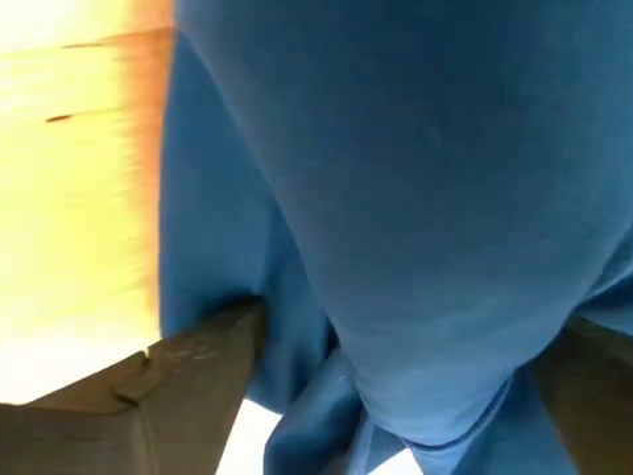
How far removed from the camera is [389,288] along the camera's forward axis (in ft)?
0.244

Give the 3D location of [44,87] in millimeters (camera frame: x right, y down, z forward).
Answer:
(-43, -24, 69)

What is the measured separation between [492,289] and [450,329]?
0.011m

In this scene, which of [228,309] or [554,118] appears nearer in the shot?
[554,118]

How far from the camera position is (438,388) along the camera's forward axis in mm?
86

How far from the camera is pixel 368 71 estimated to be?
5.9cm

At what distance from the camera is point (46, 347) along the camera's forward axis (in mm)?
84

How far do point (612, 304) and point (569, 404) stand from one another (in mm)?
33

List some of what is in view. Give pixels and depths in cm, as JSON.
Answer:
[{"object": "cloth", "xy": [435, 329], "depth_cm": 7.7}]

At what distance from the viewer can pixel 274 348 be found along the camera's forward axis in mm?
100

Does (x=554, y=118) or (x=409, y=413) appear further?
(x=409, y=413)

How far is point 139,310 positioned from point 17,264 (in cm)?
2.3

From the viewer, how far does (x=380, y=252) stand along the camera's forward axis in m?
0.071

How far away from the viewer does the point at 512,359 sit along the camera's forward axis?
8.3cm

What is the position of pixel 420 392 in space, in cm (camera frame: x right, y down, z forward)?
(2.1, 3.2, 8.7)

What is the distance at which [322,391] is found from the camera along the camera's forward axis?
0.100 m

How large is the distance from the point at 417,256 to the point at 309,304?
0.112 ft
